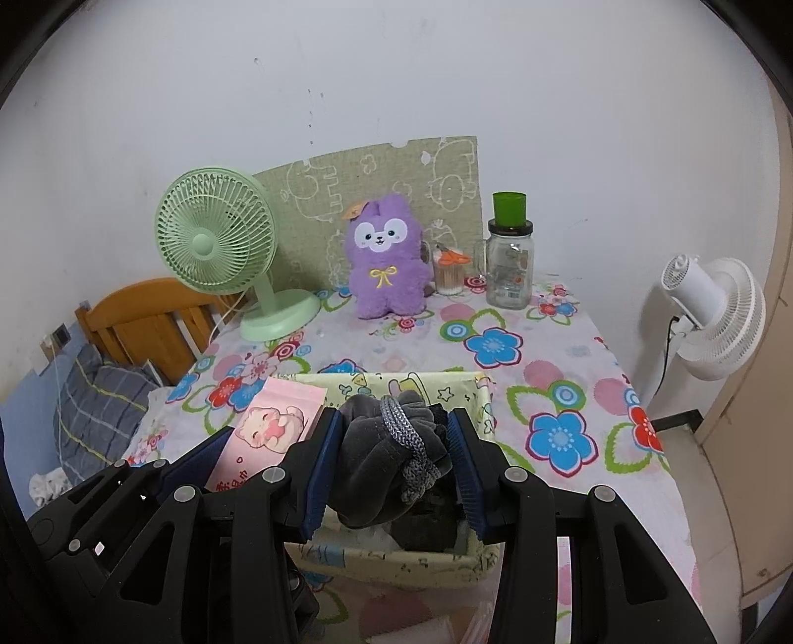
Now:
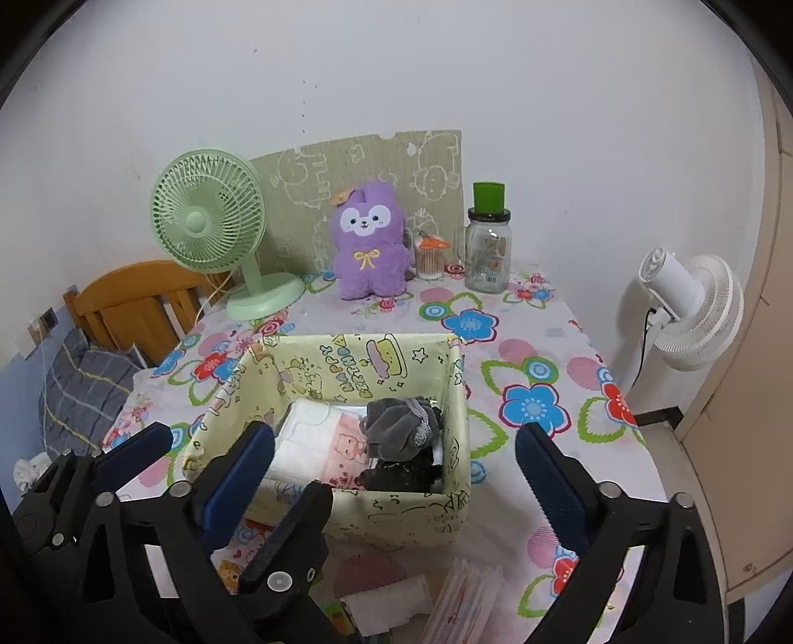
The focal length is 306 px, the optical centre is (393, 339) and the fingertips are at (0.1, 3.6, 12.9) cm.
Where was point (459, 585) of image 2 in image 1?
[483, 632]
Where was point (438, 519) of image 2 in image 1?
[466, 575]
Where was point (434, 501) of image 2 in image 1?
[463, 564]
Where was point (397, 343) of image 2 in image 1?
[421, 382]
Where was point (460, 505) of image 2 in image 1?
[489, 566]
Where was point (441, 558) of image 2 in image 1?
[466, 598]
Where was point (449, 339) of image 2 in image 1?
[476, 377]
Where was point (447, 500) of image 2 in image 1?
[476, 563]
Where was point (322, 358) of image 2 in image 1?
[342, 398]
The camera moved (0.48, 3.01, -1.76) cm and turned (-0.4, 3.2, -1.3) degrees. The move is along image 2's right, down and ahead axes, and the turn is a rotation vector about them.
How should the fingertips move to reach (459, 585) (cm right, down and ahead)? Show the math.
Same point in image 1: (483, 632)
Lens distortion: too large to triangulate
Depth by eye ≈ 14.7 cm
Right of the camera ≈ 4.2 cm
Down from the camera ≈ 15.9 cm
Offset = (right, down, depth) − fingertips = (4.2, 15.9, 14.7) − (0.1, 3.6, 12.9) = (4.1, 12.3, 1.8) cm
Between the fingers? no
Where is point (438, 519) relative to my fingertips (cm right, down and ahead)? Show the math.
Same point in image 1: (466, 575)
Lens distortion: too large to triangulate
Depth by eye ≈ 15.1 cm
Right of the camera ≈ 2.5 cm
Down from the camera ≈ 10.2 cm
Offset = (right, down, depth) − fingertips = (2.5, 10.2, 15.1) − (0.1, 3.6, 12.9) = (2.4, 6.6, 2.2) cm
Between the fingers? no
